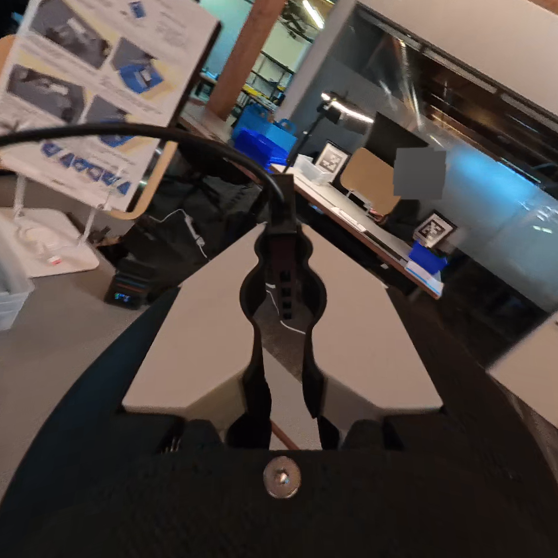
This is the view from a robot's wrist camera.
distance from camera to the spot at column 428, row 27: 121.6 inches.
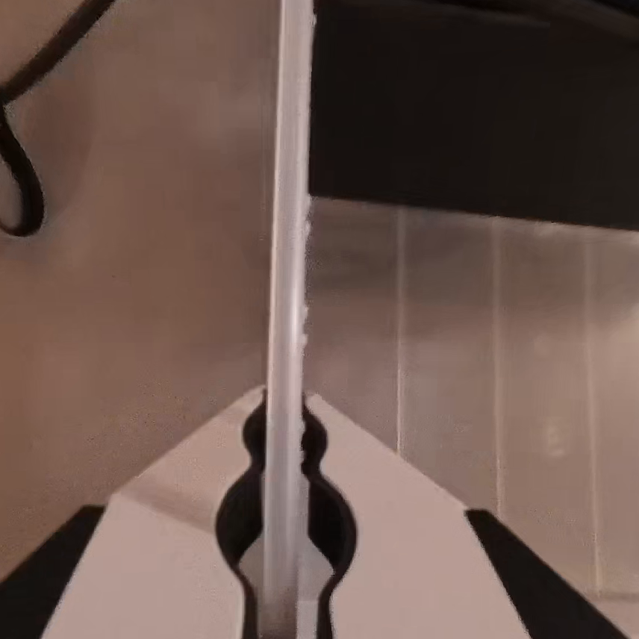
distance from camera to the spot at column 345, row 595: 3.0 inches.
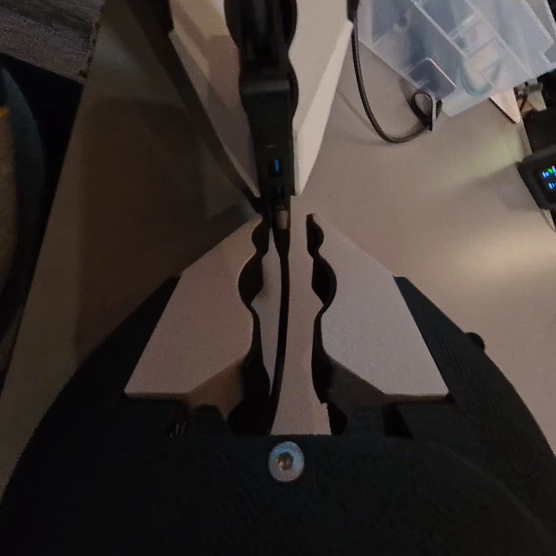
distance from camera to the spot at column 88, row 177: 4.9 inches.
